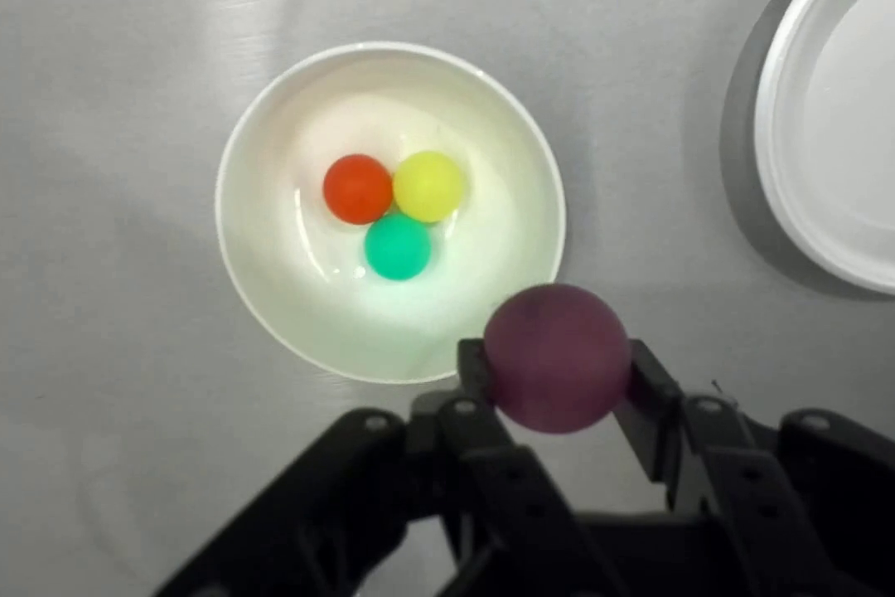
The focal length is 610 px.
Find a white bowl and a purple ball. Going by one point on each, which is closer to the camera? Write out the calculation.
White bowl: pixel (500, 223), depth ≈ 35.7 cm
Purple ball: pixel (556, 358), depth ≈ 15.4 cm
Depths: 15.4 < 35.7
Closer: purple ball
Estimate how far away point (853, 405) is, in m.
0.421
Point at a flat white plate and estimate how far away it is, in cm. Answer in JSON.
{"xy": [880, 123], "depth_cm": 34.9}
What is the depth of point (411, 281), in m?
0.377
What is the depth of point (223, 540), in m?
0.089
